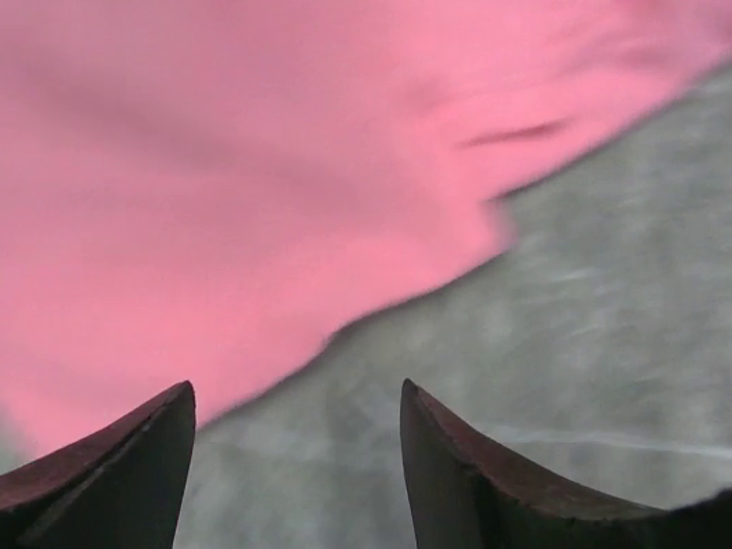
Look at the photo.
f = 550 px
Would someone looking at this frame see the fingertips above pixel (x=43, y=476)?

Yes

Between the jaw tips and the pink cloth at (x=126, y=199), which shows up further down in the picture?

The jaw tips

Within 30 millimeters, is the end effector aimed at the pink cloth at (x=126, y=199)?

No

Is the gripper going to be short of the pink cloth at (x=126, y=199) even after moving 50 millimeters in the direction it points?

Yes

